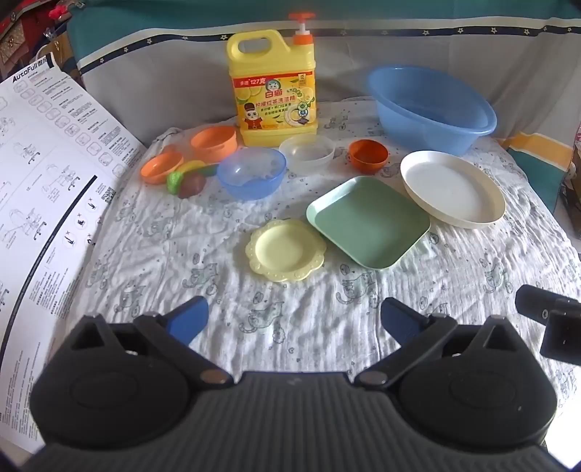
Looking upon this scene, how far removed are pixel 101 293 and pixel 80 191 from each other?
0.27 meters

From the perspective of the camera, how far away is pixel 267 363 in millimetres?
244

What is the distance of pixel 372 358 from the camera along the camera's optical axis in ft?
0.78

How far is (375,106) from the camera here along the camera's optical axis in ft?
1.74

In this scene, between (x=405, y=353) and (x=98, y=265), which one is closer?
(x=405, y=353)

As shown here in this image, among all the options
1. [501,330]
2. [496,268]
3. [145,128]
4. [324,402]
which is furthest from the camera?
[145,128]

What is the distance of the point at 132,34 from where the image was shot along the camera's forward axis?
43.1cm

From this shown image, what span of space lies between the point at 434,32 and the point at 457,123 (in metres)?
0.22

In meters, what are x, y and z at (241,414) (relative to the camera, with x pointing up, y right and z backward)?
(-0.039, -0.011, -0.047)

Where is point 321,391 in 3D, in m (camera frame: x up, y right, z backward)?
(-0.037, 0.007, -0.055)

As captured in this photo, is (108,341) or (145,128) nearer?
(108,341)

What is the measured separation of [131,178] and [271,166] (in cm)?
30.8

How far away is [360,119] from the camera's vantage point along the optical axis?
52.8cm

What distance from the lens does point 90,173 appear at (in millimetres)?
466

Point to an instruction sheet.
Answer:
(47,188)

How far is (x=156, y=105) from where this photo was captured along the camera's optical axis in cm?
57.4

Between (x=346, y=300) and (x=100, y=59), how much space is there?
2.654 ft

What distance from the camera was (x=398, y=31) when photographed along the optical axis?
0.42 m
